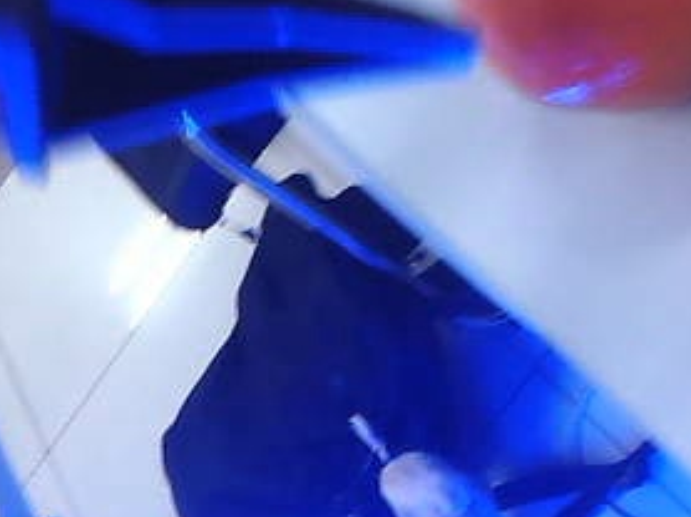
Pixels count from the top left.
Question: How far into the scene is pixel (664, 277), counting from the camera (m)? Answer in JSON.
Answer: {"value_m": 0.275}

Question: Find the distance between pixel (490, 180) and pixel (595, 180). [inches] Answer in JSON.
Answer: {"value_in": 1.3}

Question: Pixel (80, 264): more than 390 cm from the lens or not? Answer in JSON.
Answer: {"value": false}

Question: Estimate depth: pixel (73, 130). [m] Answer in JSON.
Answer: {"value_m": 0.208}

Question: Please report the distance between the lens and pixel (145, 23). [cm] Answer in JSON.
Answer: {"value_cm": 18.5}

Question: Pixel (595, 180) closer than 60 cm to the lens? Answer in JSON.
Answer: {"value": true}

